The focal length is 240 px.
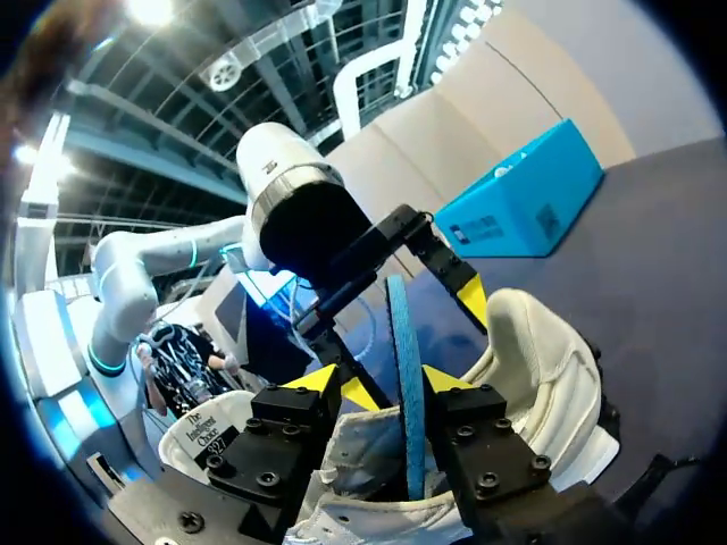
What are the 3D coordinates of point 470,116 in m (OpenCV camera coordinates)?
(0.881, -1.578, 1.802)

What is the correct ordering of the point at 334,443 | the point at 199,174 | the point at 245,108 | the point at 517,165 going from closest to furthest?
the point at 334,443, the point at 517,165, the point at 245,108, the point at 199,174

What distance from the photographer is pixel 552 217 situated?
0.294m

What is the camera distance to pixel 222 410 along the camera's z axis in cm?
9.9

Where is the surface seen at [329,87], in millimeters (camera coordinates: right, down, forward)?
(-1042, -4009, 3751)

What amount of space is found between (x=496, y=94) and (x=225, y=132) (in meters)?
4.610

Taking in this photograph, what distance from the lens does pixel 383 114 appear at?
183.3 centimetres

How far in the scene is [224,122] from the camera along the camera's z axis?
9.968ft

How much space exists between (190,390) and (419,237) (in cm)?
122.2

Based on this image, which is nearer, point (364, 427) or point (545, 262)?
point (364, 427)

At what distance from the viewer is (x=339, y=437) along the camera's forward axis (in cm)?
10.6

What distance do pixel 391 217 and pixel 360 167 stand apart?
6.510 ft

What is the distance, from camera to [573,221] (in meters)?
0.300

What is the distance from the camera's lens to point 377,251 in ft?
0.568

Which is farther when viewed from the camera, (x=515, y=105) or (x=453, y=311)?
(x=515, y=105)

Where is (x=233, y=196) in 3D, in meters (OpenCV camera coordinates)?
(-3.379, -1.902, 4.550)

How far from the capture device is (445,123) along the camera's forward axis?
6.061 feet

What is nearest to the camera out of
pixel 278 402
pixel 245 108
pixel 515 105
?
pixel 278 402

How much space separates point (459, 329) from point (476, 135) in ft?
7.425

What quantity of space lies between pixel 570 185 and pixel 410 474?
458 millimetres

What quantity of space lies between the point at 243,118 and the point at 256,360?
441.6 cm

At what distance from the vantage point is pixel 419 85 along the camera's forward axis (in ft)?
14.118

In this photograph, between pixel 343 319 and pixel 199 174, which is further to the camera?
pixel 199 174
